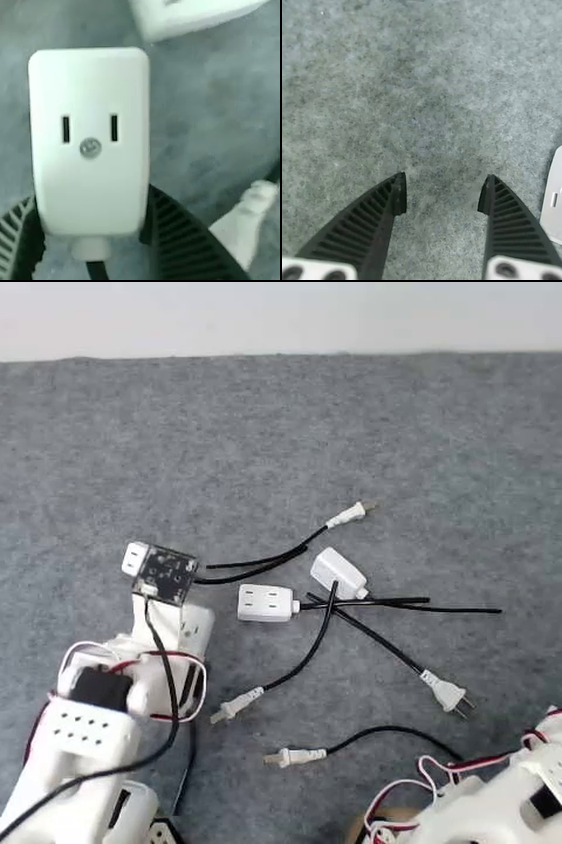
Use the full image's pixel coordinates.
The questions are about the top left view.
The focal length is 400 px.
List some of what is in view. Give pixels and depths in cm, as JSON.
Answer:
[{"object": "single socket", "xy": [88, 140], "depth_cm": 9.9}]

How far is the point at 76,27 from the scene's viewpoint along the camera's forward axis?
0.532 ft

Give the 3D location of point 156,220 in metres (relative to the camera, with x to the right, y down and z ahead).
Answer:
(0.004, 0.021, 0.107)

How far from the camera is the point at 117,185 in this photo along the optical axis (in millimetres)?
104

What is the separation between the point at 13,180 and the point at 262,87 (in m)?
0.107

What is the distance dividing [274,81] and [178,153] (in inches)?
1.93

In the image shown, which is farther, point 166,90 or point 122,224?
point 166,90

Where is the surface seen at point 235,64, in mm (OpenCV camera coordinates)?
(38, -31, 169)

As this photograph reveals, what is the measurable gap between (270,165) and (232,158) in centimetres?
1.5

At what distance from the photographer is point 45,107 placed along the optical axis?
9.6 cm

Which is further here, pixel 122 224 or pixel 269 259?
pixel 269 259

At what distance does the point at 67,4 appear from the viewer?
16.2 cm

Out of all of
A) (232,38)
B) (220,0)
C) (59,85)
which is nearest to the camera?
(59,85)

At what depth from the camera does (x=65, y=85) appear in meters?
0.096

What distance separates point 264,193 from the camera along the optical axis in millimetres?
160

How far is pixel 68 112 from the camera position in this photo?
9.7 cm

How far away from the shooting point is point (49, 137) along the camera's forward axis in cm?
9.8

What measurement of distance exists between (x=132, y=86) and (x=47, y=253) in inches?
3.46
